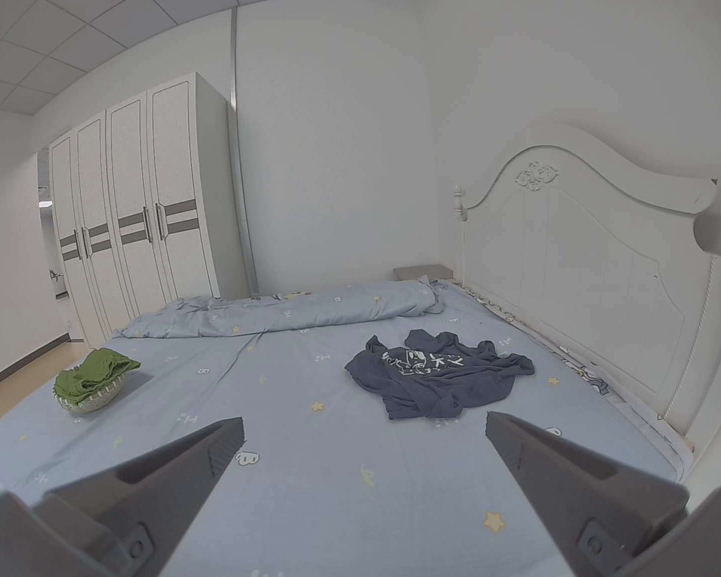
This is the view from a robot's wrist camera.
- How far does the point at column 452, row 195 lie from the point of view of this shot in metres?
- 1.607 metres
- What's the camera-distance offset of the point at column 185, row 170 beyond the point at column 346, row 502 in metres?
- 0.987 metres
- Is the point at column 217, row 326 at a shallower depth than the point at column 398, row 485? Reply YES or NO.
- NO
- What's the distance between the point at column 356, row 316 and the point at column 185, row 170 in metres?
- 1.387 metres
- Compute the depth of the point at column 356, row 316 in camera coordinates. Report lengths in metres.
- 1.079 metres
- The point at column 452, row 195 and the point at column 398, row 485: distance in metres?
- 1.650 metres
